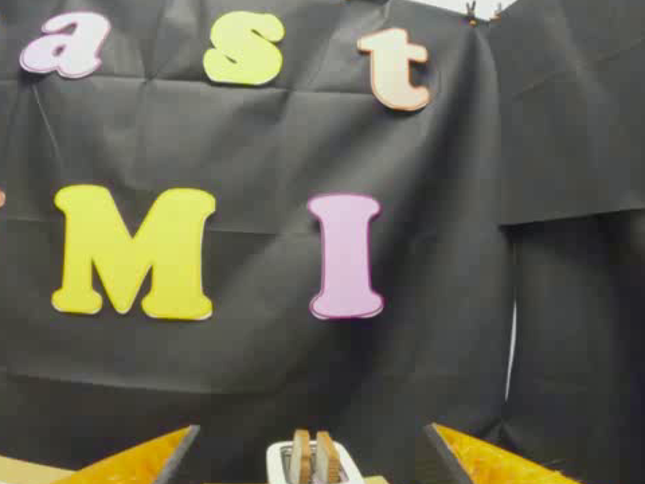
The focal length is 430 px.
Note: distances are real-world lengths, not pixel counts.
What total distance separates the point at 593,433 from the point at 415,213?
0.674 metres

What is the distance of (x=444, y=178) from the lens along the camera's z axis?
0.979m

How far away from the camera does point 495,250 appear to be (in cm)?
94.0

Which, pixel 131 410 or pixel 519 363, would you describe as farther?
pixel 519 363

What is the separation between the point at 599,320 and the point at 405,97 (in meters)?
0.747

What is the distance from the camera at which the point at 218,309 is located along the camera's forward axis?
859 mm

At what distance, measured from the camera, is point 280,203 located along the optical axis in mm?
935

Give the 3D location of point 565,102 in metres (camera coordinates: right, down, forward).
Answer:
(0.507, -0.333, 0.757)

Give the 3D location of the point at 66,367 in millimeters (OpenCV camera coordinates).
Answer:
(-527, 298, 743)

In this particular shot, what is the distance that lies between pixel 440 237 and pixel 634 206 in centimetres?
45.3

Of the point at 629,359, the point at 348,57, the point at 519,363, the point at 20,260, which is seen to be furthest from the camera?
the point at 348,57

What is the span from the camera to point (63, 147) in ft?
2.719

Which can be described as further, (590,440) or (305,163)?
(305,163)

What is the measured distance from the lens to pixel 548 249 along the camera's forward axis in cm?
83.3

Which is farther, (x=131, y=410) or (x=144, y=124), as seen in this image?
(x=144, y=124)

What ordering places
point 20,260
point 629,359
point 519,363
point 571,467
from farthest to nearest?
1. point 519,363
2. point 20,260
3. point 571,467
4. point 629,359

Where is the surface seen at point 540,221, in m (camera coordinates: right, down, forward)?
(0.462, -0.050, 0.835)

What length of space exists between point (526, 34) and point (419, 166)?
1.588ft

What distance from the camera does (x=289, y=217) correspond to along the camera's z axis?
93.2 cm

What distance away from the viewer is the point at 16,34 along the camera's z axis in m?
0.825

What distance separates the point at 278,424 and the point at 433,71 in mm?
1053

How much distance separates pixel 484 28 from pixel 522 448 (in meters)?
1.268

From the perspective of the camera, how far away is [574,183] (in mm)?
740
